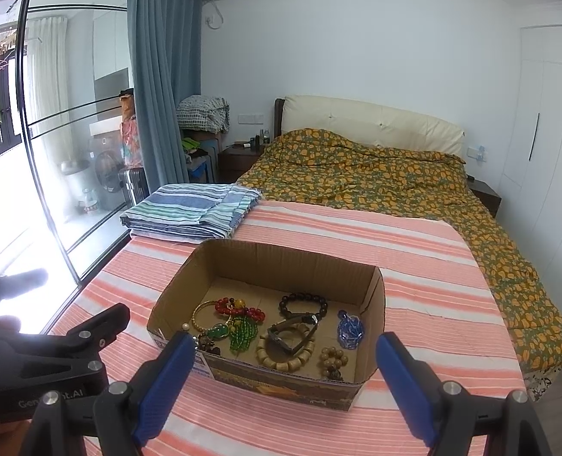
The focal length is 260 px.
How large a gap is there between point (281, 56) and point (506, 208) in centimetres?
255.9

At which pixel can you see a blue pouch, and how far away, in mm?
(350, 331), 367 mm

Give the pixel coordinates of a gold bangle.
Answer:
(203, 315)

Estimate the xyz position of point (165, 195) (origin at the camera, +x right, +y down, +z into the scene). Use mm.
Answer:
(-332, -100, 711)

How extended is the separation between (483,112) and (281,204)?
243.1 centimetres

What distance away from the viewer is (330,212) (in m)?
0.72

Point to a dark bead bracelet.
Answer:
(303,302)

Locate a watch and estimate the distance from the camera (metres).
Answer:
[289,334], 0.371 metres

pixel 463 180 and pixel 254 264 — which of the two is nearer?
pixel 254 264

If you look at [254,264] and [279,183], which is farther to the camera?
[279,183]

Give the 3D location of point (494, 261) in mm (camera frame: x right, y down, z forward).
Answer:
(1055, 126, 985)

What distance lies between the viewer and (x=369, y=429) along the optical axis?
24.3cm

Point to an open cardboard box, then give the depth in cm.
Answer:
(375, 293), 36.8 cm

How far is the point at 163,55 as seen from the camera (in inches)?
57.29

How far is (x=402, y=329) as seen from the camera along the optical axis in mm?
376

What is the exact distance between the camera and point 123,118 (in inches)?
61.85

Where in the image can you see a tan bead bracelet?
(285, 360)

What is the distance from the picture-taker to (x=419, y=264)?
0.52m

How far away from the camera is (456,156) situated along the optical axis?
1.90 meters

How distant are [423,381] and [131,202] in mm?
2133

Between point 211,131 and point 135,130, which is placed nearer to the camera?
point 135,130

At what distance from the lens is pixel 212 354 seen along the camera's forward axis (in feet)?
0.86

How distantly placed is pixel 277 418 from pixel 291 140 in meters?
2.03
